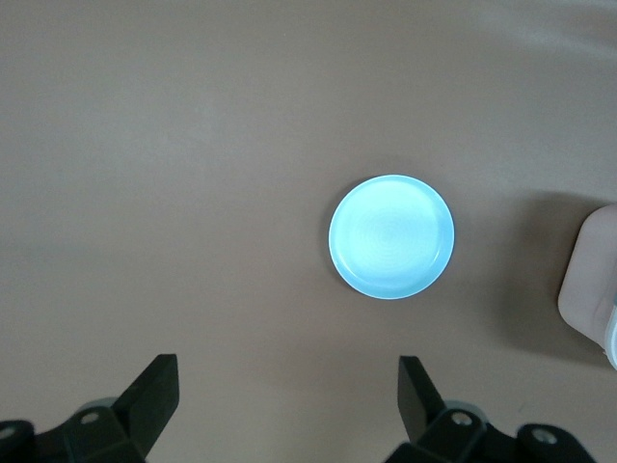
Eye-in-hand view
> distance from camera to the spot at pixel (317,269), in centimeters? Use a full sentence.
From the viewpoint of this photo, the spot at pixel (317,269) is 57.4 cm away.
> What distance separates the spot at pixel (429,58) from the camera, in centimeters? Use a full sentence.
In this image, the depth of the spot at pixel (429,58) is roughly 53.0 cm.
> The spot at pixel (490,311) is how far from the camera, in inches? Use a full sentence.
The spot at pixel (490,311) appears at a camera distance of 23.1 in.
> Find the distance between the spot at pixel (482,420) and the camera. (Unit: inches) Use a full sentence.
The range from the camera to the spot at pixel (482,420) is 4.2 in.
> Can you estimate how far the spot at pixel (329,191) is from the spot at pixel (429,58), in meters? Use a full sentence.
The spot at pixel (329,191) lies at a distance from the spot at pixel (429,58) of about 0.237 m.
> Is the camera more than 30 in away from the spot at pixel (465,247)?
nope
